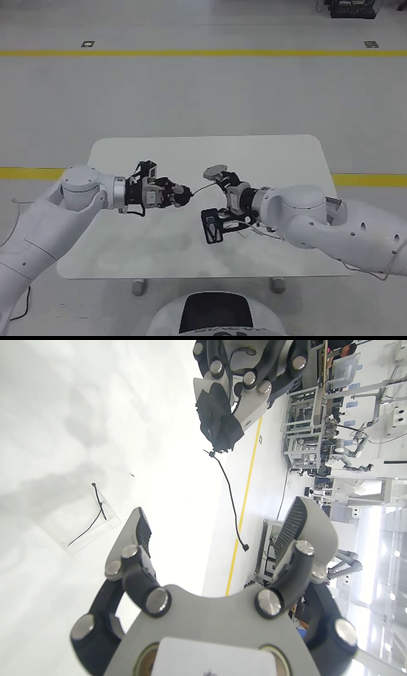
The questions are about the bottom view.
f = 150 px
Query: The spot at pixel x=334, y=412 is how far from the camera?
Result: Estimated at 3245 millimetres.
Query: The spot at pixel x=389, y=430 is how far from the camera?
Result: Estimated at 3474 millimetres.
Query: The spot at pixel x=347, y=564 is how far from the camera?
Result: Estimated at 2723 millimetres.
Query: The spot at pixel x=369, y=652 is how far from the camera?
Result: Estimated at 3901 millimetres.
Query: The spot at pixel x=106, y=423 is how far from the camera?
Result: Estimated at 310 millimetres.
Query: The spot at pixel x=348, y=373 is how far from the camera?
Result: Estimated at 2583 millimetres.
